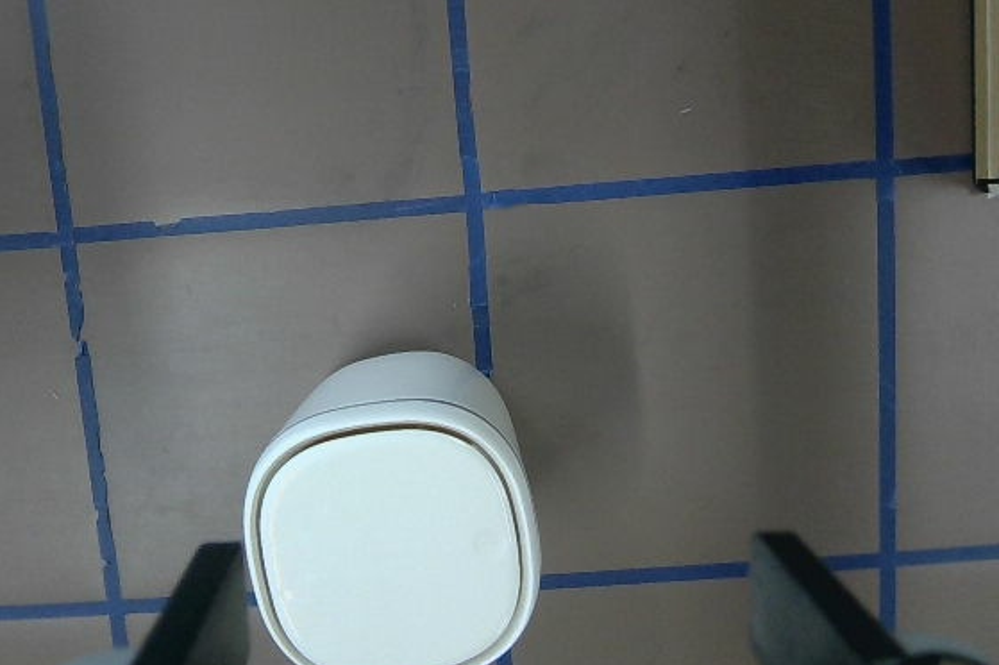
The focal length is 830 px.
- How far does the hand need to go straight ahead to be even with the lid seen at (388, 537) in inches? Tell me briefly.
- Estimated 7.8in.
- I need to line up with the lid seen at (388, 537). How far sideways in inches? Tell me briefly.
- 1.2in to the left, roughly.
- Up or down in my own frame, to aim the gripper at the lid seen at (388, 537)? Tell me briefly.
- Move the gripper down.
